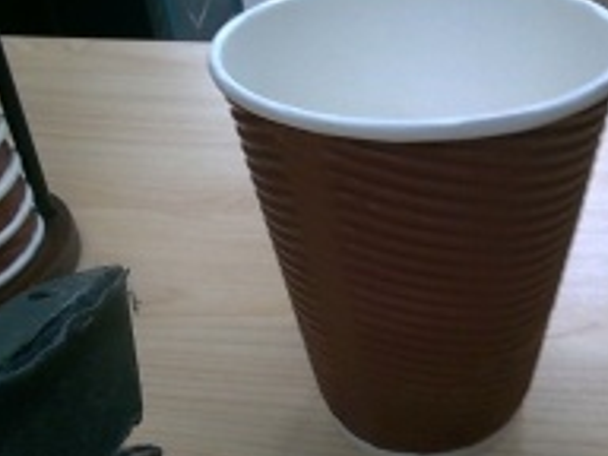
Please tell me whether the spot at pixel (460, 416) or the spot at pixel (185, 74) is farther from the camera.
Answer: spot at pixel (185, 74)
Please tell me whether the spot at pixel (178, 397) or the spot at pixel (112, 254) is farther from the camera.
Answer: spot at pixel (112, 254)
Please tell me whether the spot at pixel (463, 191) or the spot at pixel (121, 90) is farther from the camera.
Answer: spot at pixel (121, 90)
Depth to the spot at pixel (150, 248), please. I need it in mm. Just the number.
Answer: 285
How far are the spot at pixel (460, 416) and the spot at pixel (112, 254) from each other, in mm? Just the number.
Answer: 166
